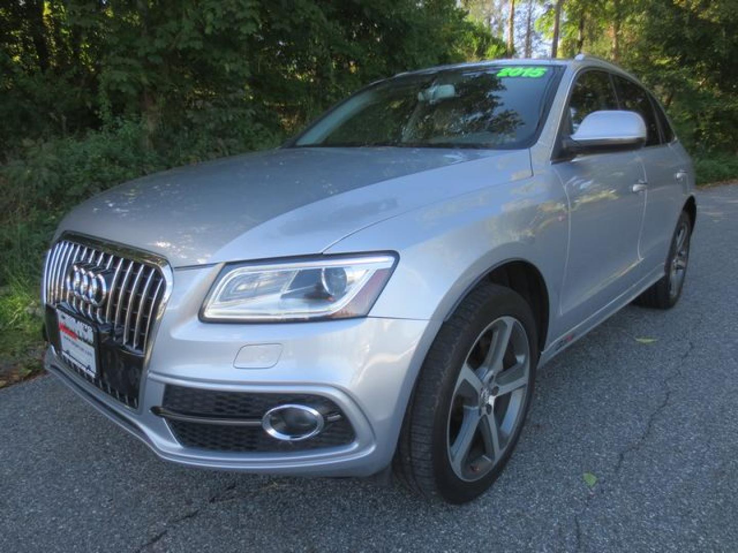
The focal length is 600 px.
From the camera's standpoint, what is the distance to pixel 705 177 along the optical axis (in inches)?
523

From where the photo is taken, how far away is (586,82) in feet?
10.2

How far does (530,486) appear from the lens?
2248 mm

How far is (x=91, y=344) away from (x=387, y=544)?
1.17 metres

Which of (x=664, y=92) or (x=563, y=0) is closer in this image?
(x=664, y=92)

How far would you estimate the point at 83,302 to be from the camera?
2.04 meters

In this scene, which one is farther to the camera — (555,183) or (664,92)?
(664,92)

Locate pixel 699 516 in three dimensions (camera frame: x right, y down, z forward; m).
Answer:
(1.13, 0.82, 2.05)

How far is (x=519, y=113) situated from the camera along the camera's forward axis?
8.89 ft

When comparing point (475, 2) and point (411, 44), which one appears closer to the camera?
point (411, 44)

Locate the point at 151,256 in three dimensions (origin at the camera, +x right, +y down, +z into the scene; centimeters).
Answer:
(-66, -6, 183)

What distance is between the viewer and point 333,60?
8.46 meters

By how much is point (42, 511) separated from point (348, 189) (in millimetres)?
1580

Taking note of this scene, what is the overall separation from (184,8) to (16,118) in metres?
3.23

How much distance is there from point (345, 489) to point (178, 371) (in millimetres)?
876

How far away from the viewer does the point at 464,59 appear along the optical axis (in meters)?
11.9

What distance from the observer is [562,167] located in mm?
2523

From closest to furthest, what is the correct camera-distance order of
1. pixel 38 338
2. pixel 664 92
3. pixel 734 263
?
pixel 38 338
pixel 734 263
pixel 664 92

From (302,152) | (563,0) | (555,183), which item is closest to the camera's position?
(555,183)

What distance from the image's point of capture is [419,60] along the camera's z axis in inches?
337

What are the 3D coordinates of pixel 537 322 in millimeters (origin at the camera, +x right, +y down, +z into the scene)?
(696, 190, 2479)

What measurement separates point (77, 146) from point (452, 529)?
5.85 meters

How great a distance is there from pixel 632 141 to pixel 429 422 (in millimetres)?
1664
